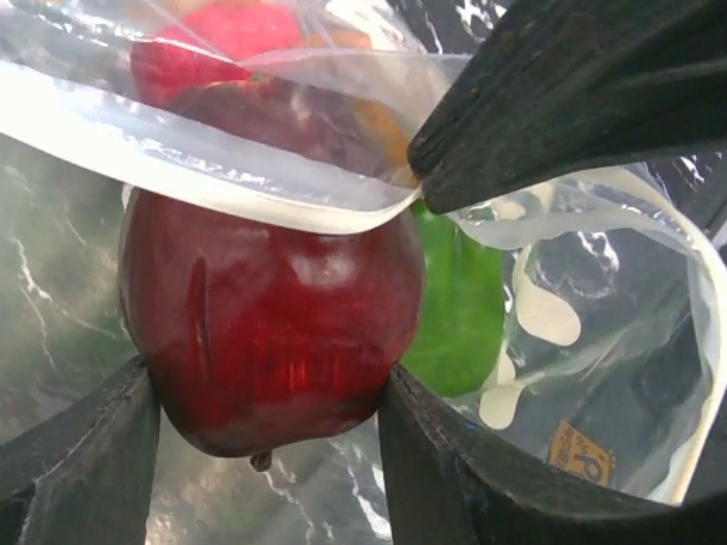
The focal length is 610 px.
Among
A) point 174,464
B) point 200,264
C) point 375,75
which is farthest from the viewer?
point 174,464

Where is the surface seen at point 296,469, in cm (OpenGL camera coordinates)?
(-3.0, -8.8, -26.7)

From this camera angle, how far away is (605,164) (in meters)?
0.119

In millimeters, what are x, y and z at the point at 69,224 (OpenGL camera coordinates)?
(-122, 20, -240)

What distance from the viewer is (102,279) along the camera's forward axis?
0.242 metres

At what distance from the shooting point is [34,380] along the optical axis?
0.216m

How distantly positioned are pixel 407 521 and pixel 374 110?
81 millimetres

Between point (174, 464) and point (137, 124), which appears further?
point (174, 464)

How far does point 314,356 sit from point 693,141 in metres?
0.078

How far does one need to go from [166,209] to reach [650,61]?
83 mm

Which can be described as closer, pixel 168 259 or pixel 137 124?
pixel 137 124

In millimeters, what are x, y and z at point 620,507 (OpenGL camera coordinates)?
(26, -24, -64)

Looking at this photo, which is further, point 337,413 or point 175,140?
point 337,413

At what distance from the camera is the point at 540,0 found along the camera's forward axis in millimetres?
97

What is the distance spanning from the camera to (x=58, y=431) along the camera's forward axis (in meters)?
0.090

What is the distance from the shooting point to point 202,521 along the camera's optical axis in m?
0.237

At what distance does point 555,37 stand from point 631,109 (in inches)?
0.90

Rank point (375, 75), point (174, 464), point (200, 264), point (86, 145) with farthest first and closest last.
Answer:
point (174, 464), point (375, 75), point (200, 264), point (86, 145)

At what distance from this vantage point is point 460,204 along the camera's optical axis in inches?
4.77

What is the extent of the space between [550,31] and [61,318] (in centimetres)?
20.5

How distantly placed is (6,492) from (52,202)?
7.97 inches

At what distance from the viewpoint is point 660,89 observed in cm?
10.5

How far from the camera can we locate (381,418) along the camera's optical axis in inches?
5.44
